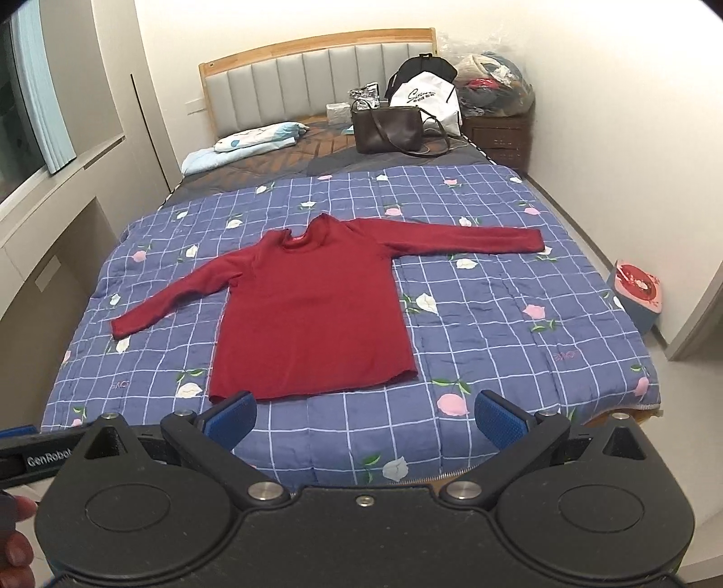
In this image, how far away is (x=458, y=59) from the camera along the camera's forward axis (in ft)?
5.326

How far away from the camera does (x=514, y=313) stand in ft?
2.139

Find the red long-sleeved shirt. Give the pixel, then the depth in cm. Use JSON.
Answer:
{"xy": [312, 317], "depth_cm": 68.2}

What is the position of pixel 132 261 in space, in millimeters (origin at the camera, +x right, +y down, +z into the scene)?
(-754, -166, 893)

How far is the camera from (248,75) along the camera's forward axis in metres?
1.595

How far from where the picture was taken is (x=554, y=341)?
58.5 cm

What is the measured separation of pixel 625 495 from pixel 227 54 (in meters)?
2.543

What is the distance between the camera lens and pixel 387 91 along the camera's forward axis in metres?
1.641

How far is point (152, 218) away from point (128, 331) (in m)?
0.584

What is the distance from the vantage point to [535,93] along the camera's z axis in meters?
1.702

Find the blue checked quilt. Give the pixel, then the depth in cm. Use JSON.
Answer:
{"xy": [496, 326], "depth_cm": 63.3}

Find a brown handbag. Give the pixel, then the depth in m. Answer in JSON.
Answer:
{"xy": [388, 131], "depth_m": 1.295}

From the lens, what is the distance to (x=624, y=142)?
110.4cm

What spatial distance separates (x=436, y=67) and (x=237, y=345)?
5.728ft

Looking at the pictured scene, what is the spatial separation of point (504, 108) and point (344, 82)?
101.7cm

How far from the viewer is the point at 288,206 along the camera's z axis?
3.332 ft

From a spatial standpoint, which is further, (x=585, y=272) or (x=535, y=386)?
(x=585, y=272)

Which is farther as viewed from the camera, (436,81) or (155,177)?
(155,177)

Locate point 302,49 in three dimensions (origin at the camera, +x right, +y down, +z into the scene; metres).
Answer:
(-0.381, -1.591, 1.567)

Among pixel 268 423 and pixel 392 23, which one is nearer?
pixel 268 423
